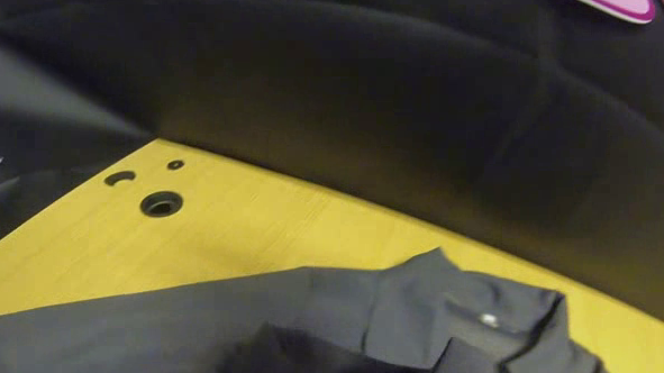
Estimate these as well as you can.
How far away from the viewer does the yellow wooden table located at (255, 225) sit? (in cm) Leave out the unit.
39.7
Taking depth into account, what's the distance between the yellow wooden table located at (255, 225) and the spot at pixel (332, 175)? (in cm) Leave out the unit.
11.7
Could you estimate how far the spot at pixel (129, 2) is from the camera? (in cm) Leave out the unit.
29.8
Need depth of the spot at pixel (383, 83) from the camera. (in cm) Leave out the unit.
30.3
between the spot at pixel (332, 175) and the spot at pixel (418, 99) which is further from camera
spot at pixel (332, 175)
